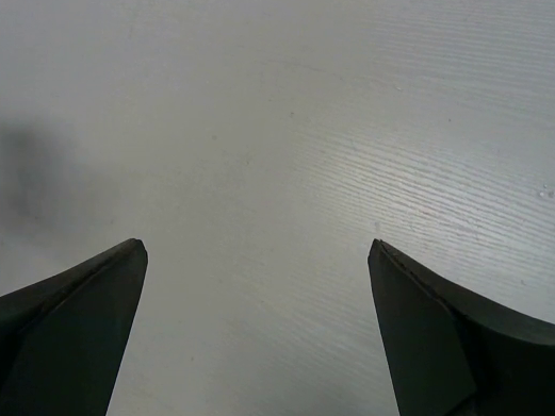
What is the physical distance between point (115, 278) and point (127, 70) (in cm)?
34.2

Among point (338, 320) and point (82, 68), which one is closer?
point (338, 320)

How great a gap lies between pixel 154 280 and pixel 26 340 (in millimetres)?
274

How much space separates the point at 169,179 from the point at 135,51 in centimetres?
14.7

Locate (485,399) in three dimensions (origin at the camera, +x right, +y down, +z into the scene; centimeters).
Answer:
(3.5, 3.2, 7.0)

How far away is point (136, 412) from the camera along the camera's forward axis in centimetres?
32.5

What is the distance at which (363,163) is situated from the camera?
0.993ft

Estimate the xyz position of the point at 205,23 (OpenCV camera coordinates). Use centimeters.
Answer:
(-6.8, -17.2, 38.5)

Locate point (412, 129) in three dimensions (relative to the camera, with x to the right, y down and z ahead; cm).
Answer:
(9.6, -5.6, 29.5)

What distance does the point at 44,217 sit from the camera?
0.41 m

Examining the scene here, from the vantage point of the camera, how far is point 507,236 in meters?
0.26

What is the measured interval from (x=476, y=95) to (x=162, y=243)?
26.5 cm

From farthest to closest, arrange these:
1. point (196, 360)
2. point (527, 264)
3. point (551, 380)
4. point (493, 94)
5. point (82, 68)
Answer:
point (82, 68) → point (196, 360) → point (493, 94) → point (527, 264) → point (551, 380)

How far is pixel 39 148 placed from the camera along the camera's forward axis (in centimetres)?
43.0

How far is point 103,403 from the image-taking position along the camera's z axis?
115 mm

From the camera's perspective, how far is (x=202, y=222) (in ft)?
1.12

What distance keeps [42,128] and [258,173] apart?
26.3 cm

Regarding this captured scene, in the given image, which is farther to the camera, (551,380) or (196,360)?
(196,360)

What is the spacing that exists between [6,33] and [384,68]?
46.0cm

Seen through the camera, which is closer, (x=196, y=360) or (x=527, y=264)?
(x=527, y=264)

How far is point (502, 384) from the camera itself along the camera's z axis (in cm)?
6.5

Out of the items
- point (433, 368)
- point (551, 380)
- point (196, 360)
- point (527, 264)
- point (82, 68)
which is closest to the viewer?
point (551, 380)

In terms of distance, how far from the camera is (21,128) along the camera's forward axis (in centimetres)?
44.8
